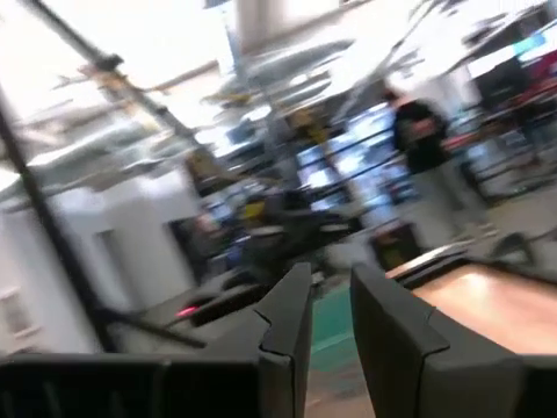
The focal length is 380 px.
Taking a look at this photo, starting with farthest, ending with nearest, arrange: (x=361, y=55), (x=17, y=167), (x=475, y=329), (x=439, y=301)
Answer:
(x=361, y=55)
(x=17, y=167)
(x=439, y=301)
(x=475, y=329)

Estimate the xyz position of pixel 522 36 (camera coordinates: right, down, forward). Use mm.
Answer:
(2769, -1952, 4107)

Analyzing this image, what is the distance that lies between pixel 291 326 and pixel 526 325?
1.775 ft

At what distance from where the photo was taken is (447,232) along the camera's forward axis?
3.82 m

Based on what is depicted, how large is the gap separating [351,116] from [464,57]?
1477 millimetres

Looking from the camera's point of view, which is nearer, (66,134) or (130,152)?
(66,134)

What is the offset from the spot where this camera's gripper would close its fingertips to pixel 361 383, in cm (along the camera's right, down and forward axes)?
(10.1, 22.7, 41.7)

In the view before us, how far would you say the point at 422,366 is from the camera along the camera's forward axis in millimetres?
59

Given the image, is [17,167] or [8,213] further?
[8,213]

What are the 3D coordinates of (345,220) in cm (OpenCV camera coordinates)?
(12.1, 2.0, 67.4)

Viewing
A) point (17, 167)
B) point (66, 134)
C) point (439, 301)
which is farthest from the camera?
point (66, 134)

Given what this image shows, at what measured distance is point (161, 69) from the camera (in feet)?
12.67

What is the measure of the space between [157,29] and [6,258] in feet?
9.31

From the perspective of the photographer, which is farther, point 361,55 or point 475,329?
point 361,55

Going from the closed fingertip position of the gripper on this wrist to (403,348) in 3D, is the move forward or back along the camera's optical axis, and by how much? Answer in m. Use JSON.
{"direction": "back", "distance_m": 0.041}

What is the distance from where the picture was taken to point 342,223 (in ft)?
2.20

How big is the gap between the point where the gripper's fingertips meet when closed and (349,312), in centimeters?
61.8

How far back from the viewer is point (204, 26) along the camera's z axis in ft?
11.93

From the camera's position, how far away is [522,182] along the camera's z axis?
399.5 centimetres

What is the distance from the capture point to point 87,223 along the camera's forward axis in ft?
15.63

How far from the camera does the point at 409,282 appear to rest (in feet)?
2.52

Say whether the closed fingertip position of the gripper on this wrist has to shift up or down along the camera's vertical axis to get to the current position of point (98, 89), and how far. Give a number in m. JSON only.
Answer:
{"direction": "up", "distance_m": 1.164}

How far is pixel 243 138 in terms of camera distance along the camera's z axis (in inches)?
185.09

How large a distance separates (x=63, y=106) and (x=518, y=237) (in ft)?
13.46

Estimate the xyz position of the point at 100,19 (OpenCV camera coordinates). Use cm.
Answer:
(-152.8, -163.4, 332.8)

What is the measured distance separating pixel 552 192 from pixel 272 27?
324.0 centimetres

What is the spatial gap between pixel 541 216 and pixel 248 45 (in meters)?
3.25
